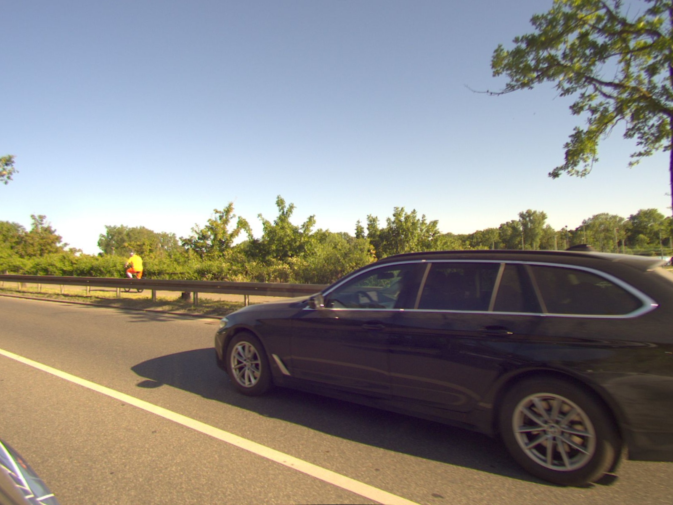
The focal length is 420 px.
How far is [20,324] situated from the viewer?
956 centimetres

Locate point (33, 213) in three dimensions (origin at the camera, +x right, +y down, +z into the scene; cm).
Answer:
(-2480, -309, 3483)

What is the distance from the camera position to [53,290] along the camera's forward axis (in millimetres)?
18573

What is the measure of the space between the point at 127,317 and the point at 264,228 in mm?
9363

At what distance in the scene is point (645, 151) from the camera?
288 inches

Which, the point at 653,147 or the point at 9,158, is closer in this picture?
the point at 653,147

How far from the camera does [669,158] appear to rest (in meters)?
6.32

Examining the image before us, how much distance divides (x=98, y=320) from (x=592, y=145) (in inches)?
447

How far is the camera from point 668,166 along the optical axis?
20.7 feet

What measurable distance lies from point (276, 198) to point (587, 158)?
14314 millimetres

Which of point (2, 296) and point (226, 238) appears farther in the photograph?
point (226, 238)

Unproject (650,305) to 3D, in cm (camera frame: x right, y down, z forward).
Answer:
(193, 32, 255)

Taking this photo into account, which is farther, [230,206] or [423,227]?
[230,206]

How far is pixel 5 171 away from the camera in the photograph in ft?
97.0

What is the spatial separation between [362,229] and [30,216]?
99.8 feet

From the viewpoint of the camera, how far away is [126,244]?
3060 centimetres

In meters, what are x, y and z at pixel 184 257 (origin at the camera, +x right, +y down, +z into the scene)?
(-7.46, 0.24, 20.74)

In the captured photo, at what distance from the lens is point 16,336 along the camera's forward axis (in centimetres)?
805

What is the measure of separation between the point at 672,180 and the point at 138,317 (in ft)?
36.6

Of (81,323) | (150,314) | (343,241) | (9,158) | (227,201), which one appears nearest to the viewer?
(81,323)

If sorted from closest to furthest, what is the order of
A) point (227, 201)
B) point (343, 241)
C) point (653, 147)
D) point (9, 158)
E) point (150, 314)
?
point (653, 147)
point (150, 314)
point (343, 241)
point (227, 201)
point (9, 158)

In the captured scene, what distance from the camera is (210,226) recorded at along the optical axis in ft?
66.9

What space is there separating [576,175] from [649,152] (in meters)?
1.31
